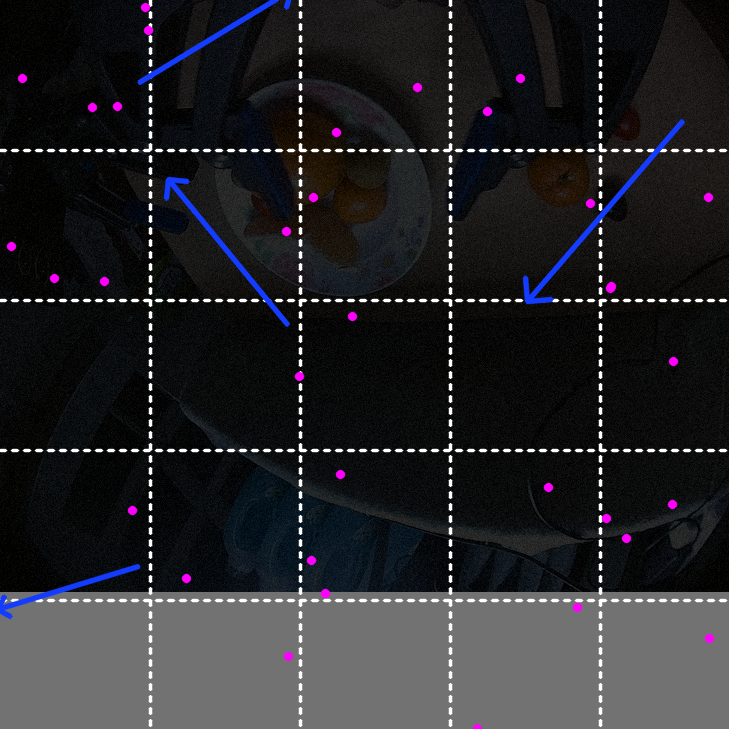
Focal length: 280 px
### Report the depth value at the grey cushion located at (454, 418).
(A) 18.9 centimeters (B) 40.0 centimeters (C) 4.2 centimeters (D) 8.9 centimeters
(A)

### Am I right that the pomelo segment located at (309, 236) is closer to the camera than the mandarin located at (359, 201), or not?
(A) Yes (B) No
(B)

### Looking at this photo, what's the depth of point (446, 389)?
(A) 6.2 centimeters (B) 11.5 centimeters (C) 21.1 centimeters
(C)

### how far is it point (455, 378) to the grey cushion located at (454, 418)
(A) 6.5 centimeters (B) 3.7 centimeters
(B)

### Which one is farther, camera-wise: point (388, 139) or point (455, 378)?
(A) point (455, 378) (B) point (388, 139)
(A)

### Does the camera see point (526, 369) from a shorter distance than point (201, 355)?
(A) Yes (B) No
(A)

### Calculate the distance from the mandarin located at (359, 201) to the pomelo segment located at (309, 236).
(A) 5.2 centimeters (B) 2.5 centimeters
(A)

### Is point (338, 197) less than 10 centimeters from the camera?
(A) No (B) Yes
(A)

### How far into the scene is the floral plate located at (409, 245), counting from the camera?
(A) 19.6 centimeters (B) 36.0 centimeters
(A)

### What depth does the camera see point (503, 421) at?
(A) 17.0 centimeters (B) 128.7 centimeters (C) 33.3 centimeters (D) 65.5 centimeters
(A)

